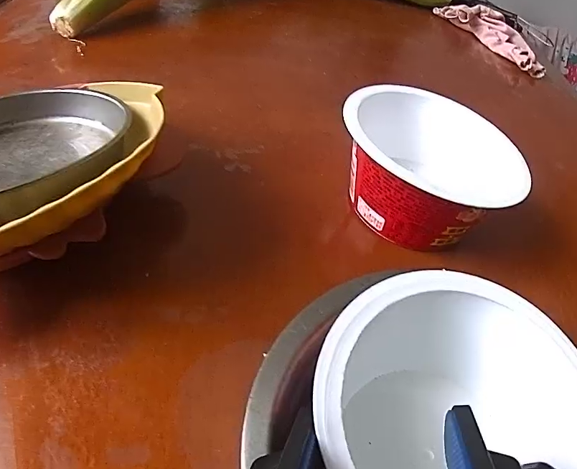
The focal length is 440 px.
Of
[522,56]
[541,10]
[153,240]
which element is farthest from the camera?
[541,10]

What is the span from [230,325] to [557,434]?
0.136m

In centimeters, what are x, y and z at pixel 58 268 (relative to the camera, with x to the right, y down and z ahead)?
(-10.9, 1.2, 18.8)

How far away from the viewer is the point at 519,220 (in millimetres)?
272

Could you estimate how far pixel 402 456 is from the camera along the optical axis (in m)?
0.134

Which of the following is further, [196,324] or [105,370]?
[196,324]

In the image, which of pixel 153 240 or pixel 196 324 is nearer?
pixel 196 324

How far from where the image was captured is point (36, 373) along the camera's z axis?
15.2 cm

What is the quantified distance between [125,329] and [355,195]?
13.6 cm

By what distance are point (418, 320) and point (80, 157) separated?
0.179 meters

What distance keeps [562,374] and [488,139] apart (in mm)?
161

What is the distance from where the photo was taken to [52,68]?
0.318 m

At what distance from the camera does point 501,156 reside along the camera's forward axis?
0.234 metres

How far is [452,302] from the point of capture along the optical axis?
0.144m

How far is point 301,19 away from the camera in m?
0.458

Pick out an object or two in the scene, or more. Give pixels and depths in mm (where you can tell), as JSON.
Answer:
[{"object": "red cup", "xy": [430, 184]}, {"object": "white bowl", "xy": [459, 370], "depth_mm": 156}, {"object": "yellow dish", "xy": [136, 148]}, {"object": "round table", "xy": [265, 105], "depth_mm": 309}, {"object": "steel bowl", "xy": [280, 378], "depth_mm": 124}, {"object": "steel pan", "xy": [7, 155]}]

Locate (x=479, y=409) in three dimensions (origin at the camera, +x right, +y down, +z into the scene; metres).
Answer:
(0.073, 0.067, 0.149)

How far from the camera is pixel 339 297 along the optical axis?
0.480 ft
